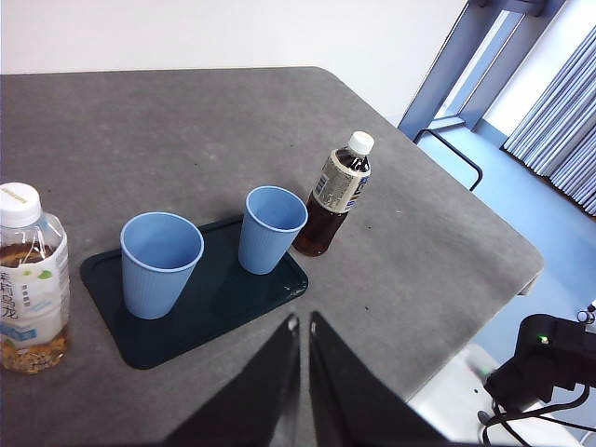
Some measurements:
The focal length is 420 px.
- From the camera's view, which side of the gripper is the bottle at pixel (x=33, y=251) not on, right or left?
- Right.
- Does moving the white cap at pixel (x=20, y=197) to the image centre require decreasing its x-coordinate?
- No.
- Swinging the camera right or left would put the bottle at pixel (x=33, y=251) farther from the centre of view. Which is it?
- Right.
